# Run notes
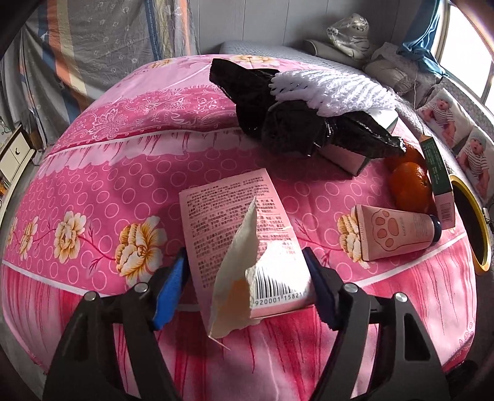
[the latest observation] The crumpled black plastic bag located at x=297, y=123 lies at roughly 13cm from the camera.
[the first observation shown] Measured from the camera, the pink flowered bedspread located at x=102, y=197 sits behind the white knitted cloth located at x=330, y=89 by 3cm.
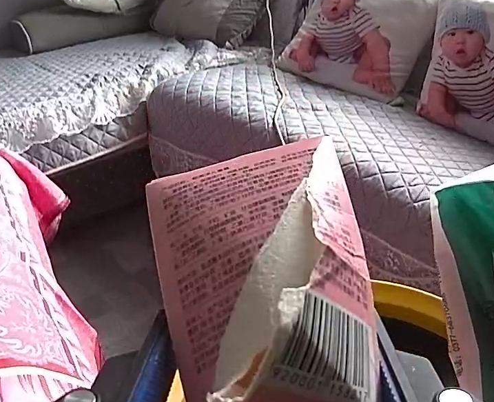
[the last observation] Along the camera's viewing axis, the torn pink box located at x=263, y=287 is 9cm out.
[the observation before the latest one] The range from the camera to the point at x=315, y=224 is 14cm.
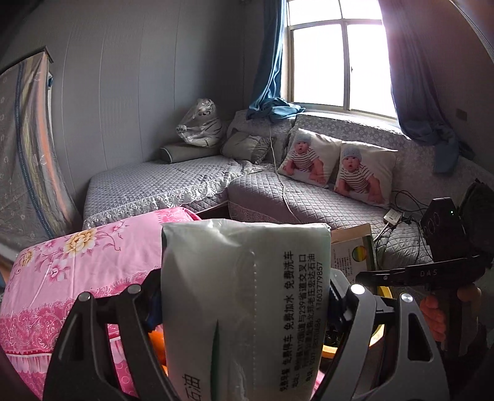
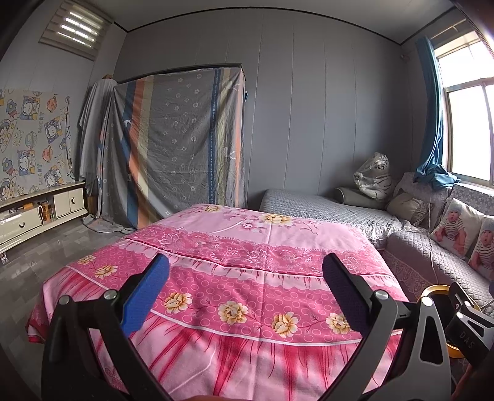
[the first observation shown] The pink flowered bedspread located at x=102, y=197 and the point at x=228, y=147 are 13cm apart.
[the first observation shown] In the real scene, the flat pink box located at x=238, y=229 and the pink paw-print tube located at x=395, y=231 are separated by 13cm, point to point.
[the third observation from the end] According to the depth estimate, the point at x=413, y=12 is 100cm from the camera.
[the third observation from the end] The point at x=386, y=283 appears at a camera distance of 32cm.
